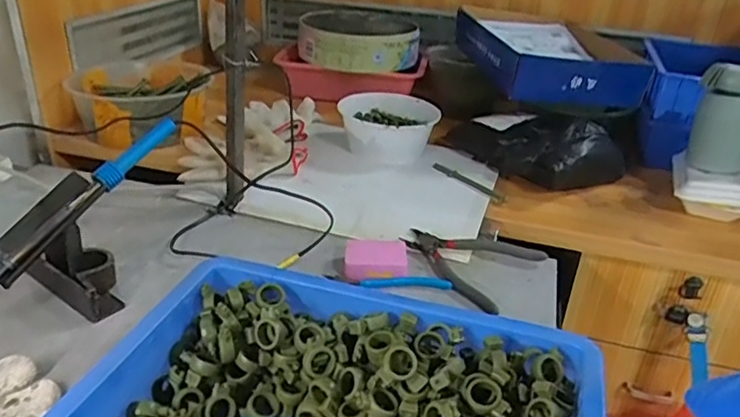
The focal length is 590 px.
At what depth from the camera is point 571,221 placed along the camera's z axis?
0.84 m

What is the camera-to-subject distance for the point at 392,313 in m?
0.53

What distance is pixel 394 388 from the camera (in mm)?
467

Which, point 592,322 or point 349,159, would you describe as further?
point 349,159

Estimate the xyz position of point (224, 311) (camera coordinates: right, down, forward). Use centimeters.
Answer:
(-13.0, 9.2, 52.4)

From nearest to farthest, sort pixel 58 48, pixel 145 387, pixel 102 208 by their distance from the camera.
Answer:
pixel 145 387
pixel 102 208
pixel 58 48

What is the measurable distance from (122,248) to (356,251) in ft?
1.00

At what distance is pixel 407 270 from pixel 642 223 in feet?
1.27

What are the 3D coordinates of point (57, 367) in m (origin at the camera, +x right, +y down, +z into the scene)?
(-0.295, 0.150, 0.553)

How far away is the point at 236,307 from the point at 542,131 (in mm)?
674

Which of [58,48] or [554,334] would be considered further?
[58,48]

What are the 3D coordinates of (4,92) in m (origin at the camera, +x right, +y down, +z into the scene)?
(-0.590, -0.186, 0.945)

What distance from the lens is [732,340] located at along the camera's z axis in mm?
817

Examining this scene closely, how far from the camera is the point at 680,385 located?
2.902 feet

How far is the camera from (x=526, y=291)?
0.73 m

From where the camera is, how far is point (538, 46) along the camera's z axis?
4.346ft

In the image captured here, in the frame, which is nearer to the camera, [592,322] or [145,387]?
[145,387]

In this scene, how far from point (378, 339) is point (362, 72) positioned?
2.635 ft

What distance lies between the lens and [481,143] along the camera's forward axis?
1040 millimetres

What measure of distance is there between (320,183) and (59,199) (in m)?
0.38

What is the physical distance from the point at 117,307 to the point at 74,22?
63.6 centimetres

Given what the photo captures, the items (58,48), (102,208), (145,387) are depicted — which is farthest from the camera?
(58,48)

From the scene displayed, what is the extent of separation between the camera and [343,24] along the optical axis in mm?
1431
